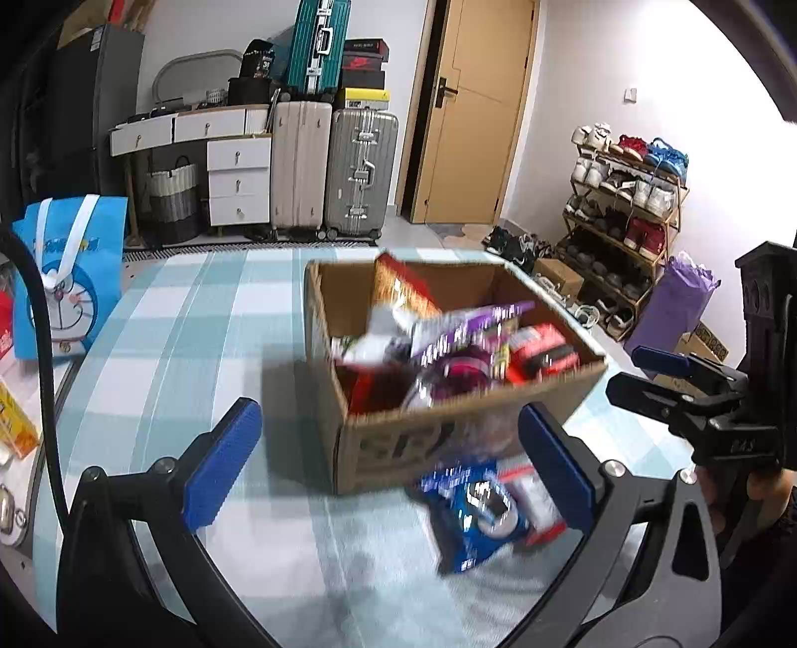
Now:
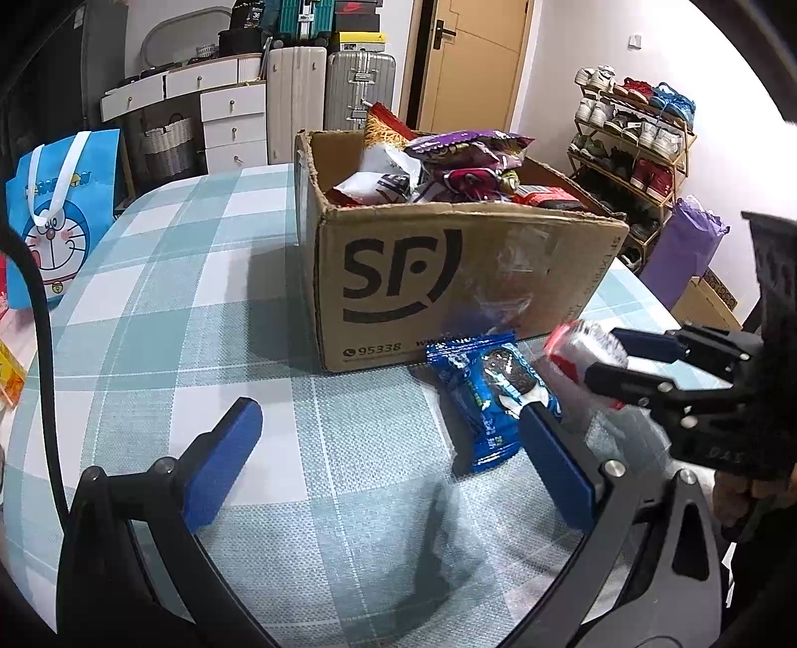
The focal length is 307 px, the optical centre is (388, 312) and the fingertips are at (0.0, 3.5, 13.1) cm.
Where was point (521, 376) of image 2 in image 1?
[497, 502]
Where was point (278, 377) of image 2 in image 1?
[297, 497]
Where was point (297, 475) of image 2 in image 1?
[317, 576]
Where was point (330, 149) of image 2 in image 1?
[336, 281]
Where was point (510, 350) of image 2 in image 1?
[490, 480]
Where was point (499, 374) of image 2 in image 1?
[479, 501]
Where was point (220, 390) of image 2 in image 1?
[247, 507]
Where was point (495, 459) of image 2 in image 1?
[472, 564]
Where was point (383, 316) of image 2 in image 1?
[389, 467]
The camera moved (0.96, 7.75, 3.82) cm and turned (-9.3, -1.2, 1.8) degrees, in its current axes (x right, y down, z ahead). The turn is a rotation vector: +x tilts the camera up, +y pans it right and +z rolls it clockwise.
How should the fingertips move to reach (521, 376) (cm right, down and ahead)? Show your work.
Same point in image 1: (497, 502)
Lens distortion: too large to triangulate
Depth ≈ 19.0 cm
Right of the camera ≈ 8.9 cm
Down from the camera ≈ 4.3 cm
Offset = (right, down, depth) − fingertips = (8.9, 4.3, 19.0) − (0.0, 3.5, 13.1) = (8.9, 0.8, 5.9) cm
Is that point where the fingertips would close? no
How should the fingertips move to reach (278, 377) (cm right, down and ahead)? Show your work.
Same point in image 1: (297, 497)
Lens distortion: too large to triangulate
Depth ≈ 21.0 cm
Right of the camera ≈ -8.0 cm
Down from the camera ≈ 4.7 cm
Offset = (right, down, depth) − fingertips = (-8.0, 4.7, 21.0) − (0.0, 3.5, 13.1) = (-8.0, 1.2, 7.9) cm
Is that point where the fingertips would close? no
